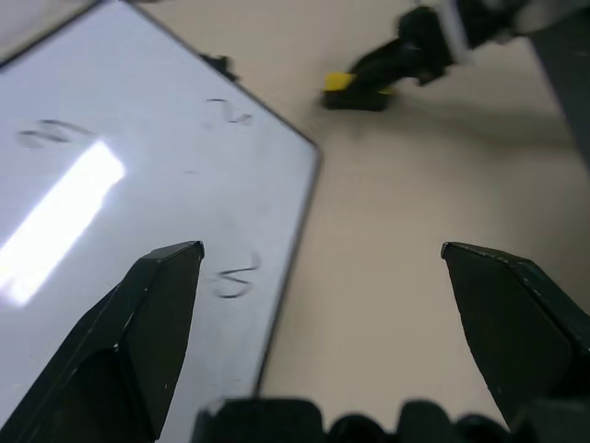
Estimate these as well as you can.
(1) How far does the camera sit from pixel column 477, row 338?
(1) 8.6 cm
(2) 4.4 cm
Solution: 1
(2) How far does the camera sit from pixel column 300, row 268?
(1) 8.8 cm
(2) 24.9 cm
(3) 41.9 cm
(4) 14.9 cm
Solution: 2
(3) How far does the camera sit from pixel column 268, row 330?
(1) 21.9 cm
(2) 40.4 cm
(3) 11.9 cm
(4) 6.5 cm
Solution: 1
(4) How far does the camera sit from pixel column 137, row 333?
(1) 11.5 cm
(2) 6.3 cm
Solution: 2
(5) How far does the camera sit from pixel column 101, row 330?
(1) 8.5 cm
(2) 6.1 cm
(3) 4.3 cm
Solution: 2
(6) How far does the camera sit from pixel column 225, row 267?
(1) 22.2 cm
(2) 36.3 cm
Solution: 1
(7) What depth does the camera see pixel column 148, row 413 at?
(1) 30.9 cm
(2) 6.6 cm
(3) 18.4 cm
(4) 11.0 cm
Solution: 2
